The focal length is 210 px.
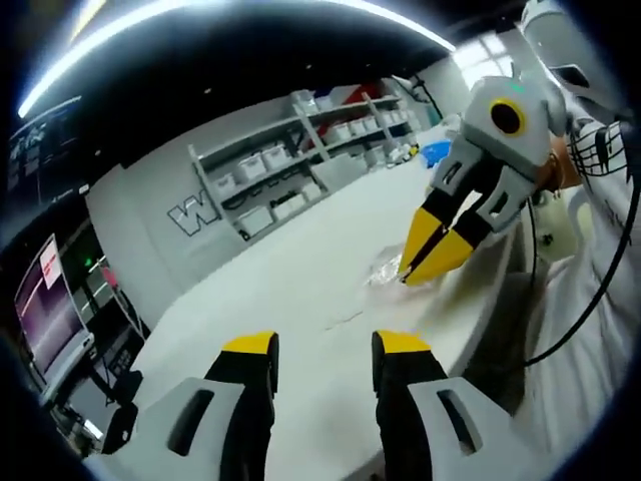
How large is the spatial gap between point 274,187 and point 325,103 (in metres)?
1.553

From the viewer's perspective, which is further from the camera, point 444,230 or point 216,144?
point 216,144

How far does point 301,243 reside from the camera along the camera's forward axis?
1.846 feet

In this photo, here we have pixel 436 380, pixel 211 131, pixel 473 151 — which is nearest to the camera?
pixel 436 380

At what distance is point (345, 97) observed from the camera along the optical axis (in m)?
3.506

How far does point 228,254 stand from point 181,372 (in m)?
1.226

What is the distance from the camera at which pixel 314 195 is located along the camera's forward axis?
114.28 inches

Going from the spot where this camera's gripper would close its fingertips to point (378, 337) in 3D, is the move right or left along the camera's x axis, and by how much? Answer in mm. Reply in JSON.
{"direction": "right", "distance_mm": 30}

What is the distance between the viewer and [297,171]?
319.3cm

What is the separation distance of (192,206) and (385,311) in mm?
2942

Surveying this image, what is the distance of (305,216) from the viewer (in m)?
1.043

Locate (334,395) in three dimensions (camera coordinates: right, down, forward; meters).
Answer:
(0.007, 0.101, 0.112)

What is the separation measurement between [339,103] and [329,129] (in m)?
1.142

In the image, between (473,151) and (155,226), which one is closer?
(473,151)

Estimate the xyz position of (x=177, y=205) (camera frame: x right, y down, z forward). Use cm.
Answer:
(-194.9, -46.2, 231.5)

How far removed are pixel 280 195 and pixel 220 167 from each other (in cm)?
98.3

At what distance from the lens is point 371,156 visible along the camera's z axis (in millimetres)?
3158

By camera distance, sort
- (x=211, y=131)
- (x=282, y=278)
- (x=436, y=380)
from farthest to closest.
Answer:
(x=211, y=131), (x=282, y=278), (x=436, y=380)

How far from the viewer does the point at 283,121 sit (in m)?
2.417

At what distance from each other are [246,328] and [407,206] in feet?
1.128

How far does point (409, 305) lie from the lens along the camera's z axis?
157 mm

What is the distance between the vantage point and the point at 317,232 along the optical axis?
1.871 ft

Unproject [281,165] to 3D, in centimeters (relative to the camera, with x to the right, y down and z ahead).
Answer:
(-49.3, -87.5, 234.9)

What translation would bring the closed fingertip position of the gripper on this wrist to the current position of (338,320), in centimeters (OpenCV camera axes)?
(1.6, 2.4, 6.5)

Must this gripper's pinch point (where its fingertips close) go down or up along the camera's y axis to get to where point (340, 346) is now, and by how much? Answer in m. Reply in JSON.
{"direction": "down", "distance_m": 0.034}

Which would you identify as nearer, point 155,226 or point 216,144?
point 155,226

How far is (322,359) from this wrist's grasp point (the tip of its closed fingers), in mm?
52
